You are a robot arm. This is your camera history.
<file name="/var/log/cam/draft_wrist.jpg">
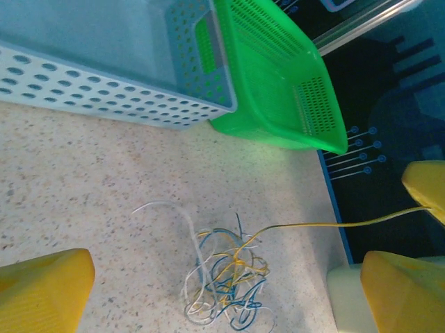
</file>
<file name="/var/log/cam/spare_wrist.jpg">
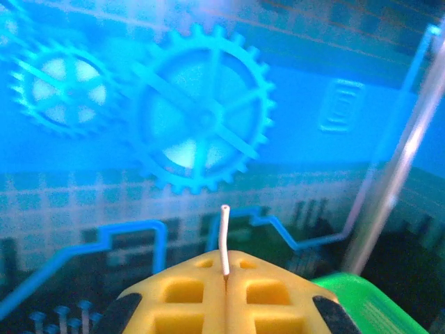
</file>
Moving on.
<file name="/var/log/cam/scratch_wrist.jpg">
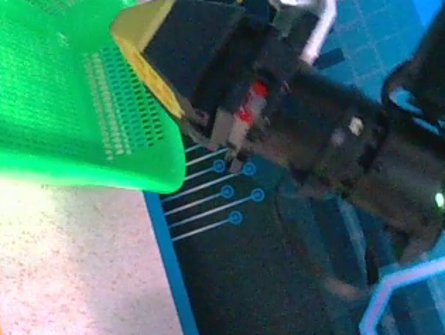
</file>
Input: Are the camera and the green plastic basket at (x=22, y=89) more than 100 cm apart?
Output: Nope.
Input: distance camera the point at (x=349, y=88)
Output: 28.1 cm.
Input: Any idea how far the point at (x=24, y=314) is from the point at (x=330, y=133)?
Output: 31.4 cm.
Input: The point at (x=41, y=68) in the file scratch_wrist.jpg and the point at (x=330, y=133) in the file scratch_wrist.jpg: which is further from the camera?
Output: The point at (x=41, y=68) in the file scratch_wrist.jpg.
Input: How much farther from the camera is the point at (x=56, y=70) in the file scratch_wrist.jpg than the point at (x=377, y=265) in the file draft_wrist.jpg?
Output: 52.9 cm.
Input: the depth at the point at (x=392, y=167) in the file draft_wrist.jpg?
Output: 64.3 cm.
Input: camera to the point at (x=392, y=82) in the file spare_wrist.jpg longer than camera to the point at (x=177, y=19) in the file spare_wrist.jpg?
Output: Yep.
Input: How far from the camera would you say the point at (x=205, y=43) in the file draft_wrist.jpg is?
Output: 34.1 cm.
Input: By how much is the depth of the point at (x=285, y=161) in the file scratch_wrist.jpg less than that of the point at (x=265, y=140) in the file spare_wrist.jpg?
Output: 26.3 cm.
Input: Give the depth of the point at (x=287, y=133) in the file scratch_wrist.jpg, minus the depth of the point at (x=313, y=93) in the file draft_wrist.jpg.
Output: -35.9 cm.
